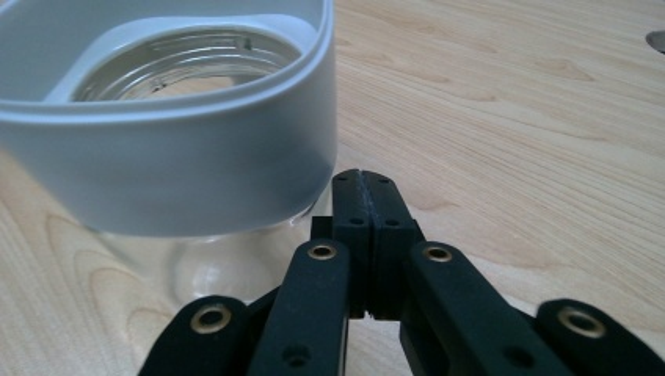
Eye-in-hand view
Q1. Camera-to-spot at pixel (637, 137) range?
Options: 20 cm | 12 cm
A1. 20 cm

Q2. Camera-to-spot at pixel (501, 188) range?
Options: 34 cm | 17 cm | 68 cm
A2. 17 cm

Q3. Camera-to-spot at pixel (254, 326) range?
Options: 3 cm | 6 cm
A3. 6 cm

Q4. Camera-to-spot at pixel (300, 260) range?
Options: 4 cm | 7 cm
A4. 7 cm

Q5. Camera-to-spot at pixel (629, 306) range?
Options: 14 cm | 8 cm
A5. 14 cm

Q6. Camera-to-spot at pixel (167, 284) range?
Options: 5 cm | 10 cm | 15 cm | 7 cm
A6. 15 cm

